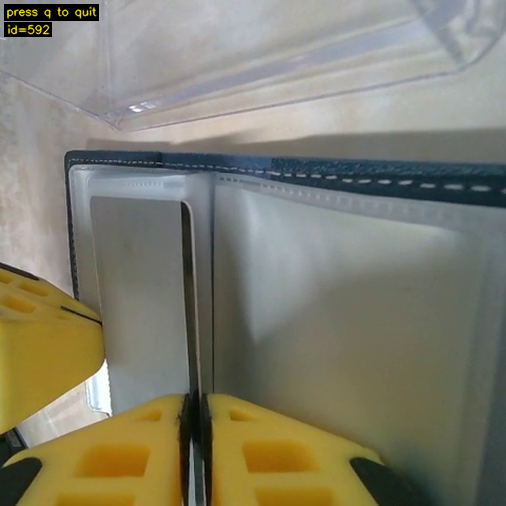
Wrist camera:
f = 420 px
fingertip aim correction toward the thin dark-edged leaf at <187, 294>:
Left: 0.2 cm and up: 2.4 cm
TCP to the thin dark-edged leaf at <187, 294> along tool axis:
1.3 cm
